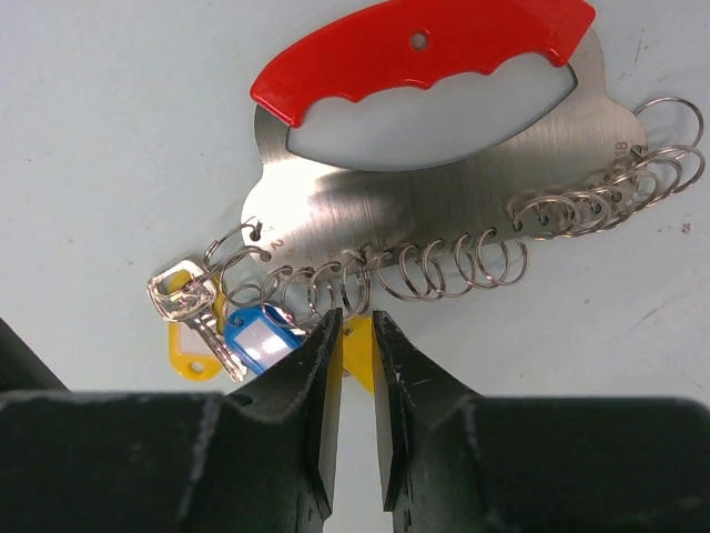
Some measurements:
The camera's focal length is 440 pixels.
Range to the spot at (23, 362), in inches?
approximately 7.1 in
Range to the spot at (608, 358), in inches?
approximately 7.2 in
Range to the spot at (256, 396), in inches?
approximately 3.0 in
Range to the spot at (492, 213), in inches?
approximately 6.5 in
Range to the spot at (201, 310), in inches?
approximately 6.7 in
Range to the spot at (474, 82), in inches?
approximately 6.0 in
